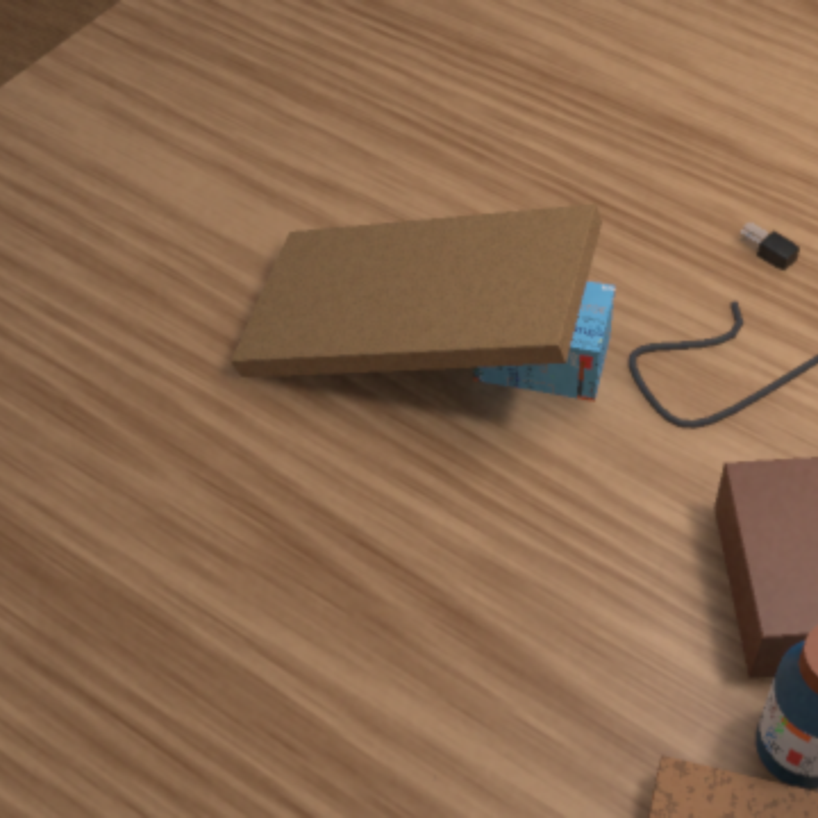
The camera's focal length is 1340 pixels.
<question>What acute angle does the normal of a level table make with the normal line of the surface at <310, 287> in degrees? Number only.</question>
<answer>19</answer>
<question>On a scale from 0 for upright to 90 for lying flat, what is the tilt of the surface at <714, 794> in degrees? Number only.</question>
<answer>90</answer>
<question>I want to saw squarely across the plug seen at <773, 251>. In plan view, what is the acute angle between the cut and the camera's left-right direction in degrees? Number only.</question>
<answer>41</answer>
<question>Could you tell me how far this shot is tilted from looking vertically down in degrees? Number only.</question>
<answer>38</answer>
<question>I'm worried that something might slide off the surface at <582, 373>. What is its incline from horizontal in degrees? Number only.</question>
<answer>90</answer>
